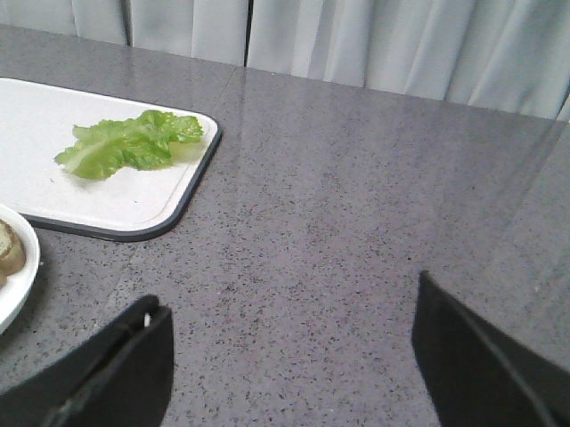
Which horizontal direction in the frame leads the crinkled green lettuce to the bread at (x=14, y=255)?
Left
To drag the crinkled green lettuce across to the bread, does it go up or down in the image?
Down
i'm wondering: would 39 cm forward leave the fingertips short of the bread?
No
